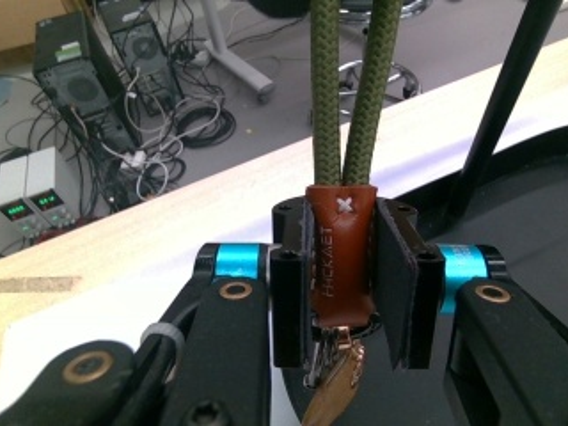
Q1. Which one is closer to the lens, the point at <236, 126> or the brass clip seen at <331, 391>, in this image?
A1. brass clip seen at <331, 391>

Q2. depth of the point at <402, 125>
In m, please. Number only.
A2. 0.352

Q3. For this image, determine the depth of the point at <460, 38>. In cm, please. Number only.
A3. 168.3

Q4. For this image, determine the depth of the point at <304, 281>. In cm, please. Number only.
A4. 7.3

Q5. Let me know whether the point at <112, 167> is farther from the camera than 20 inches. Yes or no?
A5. Yes

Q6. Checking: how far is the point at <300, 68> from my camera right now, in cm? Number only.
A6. 168.5

